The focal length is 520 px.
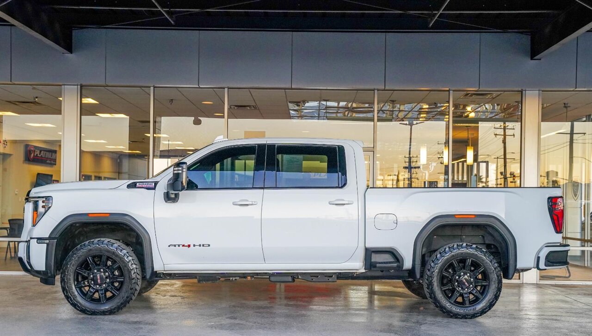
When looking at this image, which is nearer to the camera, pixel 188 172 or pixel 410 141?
pixel 188 172

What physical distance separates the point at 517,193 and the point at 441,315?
1.74 m

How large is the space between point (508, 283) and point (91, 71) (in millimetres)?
8528

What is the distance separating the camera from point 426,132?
32.8 feet

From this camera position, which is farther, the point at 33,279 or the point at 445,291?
the point at 33,279

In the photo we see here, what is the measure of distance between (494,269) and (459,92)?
4806 millimetres

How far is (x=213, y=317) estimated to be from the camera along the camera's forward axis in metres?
6.16

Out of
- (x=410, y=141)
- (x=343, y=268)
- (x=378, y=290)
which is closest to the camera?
(x=343, y=268)

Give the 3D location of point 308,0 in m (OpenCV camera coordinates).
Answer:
(0.21, -2.93, 9.15)

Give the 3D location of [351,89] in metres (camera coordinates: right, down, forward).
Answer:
(1.04, -1.47, 9.81)

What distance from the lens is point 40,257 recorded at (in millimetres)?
5871

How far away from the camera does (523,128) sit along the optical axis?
9.79 m

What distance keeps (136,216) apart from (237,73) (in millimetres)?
4431

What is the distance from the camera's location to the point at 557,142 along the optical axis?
10.1 meters

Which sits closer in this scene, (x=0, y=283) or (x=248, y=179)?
(x=248, y=179)

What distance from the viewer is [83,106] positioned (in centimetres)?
995

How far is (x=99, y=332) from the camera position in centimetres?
537

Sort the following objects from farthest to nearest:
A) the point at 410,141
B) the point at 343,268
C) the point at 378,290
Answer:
the point at 410,141 → the point at 378,290 → the point at 343,268

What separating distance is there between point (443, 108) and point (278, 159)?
5.04m

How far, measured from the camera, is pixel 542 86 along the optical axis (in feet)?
31.5

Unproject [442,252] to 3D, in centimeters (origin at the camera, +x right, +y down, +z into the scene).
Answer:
(166, 96, 595)

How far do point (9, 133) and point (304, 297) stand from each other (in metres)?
6.96

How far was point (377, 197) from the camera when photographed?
5.86 metres
